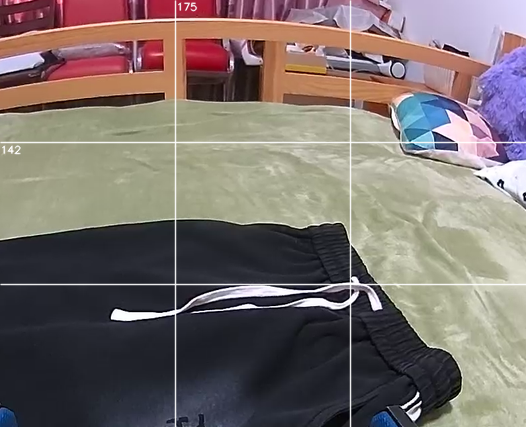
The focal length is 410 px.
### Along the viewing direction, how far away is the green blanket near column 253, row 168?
31.2 in

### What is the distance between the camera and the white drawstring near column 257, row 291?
17.4 in

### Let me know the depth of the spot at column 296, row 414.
11.1 in

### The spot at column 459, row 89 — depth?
49.5 in

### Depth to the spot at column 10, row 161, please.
30.3 in

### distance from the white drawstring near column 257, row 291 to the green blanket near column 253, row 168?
15.3 in

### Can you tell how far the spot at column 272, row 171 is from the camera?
31.2 in

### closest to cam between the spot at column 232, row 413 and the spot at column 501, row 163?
the spot at column 232, row 413

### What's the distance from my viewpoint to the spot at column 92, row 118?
37.8 in

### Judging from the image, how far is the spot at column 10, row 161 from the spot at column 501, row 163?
47.0 in

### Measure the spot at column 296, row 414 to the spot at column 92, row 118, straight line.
35.5 in

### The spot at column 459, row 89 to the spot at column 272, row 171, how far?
34.6 in

